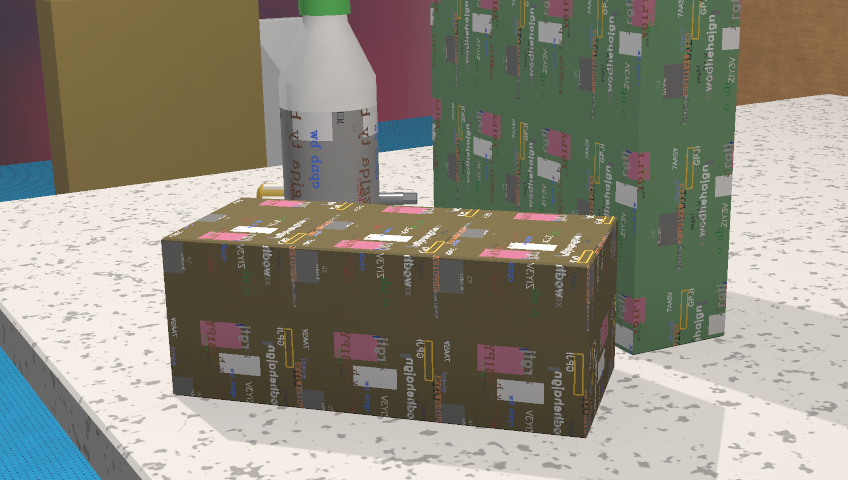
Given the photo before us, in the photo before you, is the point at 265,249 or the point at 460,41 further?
the point at 460,41

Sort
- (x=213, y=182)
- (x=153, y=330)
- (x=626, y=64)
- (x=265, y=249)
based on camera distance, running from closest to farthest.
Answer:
(x=265, y=249) → (x=626, y=64) → (x=153, y=330) → (x=213, y=182)

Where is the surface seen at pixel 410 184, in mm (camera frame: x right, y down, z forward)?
(-11, -44, 938)

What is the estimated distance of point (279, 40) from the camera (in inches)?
152.49

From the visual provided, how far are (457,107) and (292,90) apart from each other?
0.10 meters

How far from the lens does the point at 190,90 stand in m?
3.45

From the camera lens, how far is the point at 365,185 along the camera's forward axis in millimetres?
694

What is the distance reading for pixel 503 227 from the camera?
514 millimetres

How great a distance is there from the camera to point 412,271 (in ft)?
1.57

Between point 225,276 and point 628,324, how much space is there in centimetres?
19.3

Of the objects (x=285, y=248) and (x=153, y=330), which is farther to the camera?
(x=153, y=330)

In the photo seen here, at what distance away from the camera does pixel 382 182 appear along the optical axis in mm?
947

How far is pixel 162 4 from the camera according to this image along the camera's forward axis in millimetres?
3353

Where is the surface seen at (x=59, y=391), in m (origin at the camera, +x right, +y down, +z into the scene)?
(-0.172, 0.071, 0.556)

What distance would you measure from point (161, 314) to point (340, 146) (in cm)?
14.0

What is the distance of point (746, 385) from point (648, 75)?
145 millimetres

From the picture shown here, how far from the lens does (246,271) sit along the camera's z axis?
1.639ft
